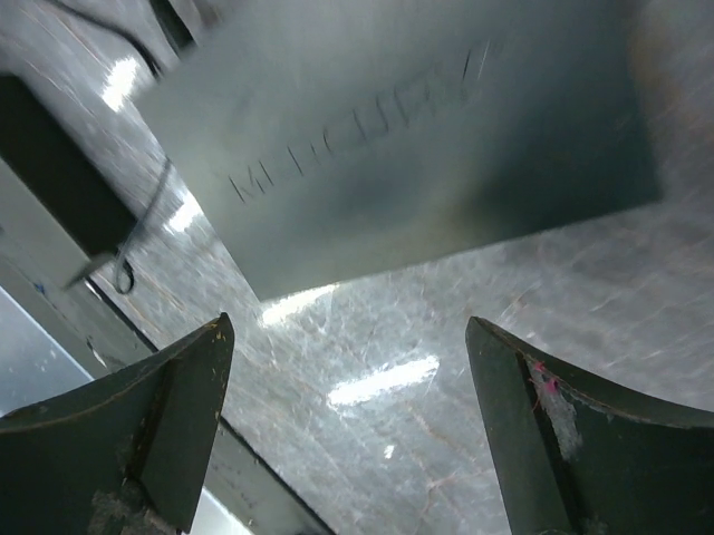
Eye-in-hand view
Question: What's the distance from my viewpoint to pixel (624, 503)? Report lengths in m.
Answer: 0.07

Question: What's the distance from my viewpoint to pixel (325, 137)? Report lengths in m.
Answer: 0.14

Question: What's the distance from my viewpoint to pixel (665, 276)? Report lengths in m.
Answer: 0.15

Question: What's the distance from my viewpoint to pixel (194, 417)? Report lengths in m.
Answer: 0.11

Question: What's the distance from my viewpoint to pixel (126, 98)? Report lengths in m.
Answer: 0.21

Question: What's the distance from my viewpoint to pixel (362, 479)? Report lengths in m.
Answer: 0.30

